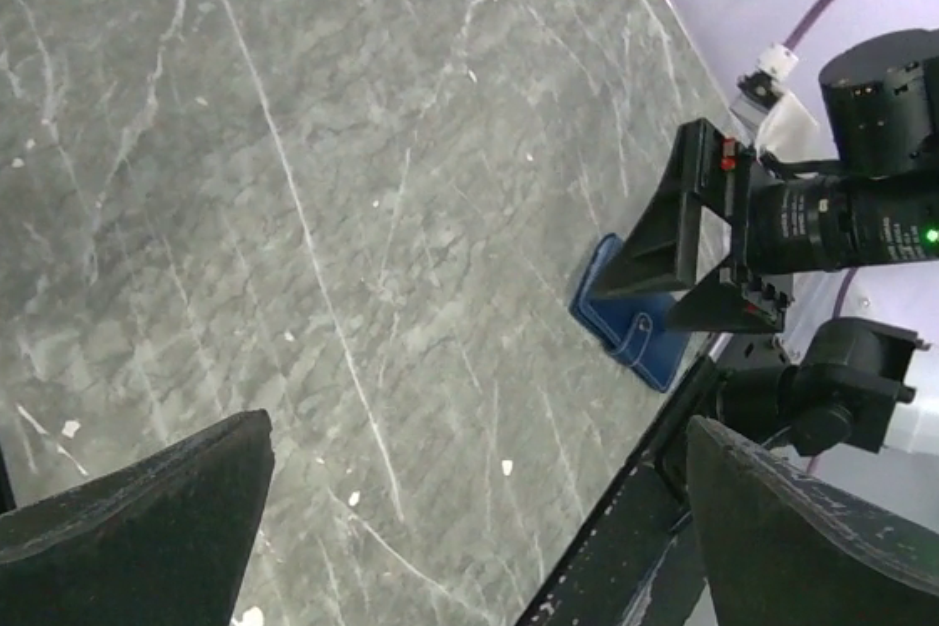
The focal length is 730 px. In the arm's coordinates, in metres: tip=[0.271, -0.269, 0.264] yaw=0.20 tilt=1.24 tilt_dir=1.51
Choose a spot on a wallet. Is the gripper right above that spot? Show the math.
Wallet: pixel (623, 322)
Where the gripper would land: (177, 486)
Gap right in the picture: about 0.288 m
Gap up in the picture: about 0.133 m
Picture right, in the arm's axes = (cos(yaw), sin(yaw)) = (cos(0.20), sin(0.20)) = (0.980, 0.199)
Picture up, in the arm's axes = (-sin(yaw), cos(yaw)) = (-0.199, 0.980)
Move = gap right * picture right + gap up * picture up = 0.288 * (0.980, 0.199) + 0.133 * (-0.199, 0.980) = (0.256, 0.188) m
Target = tip + move = (0.271, -0.269) + (0.256, 0.188) = (0.527, -0.081) m
Distance to move = sqrt(0.256^2 + 0.188^2) = 0.318 m
Lined up (within 0.02 m)? 0.318 >= 0.02, so no
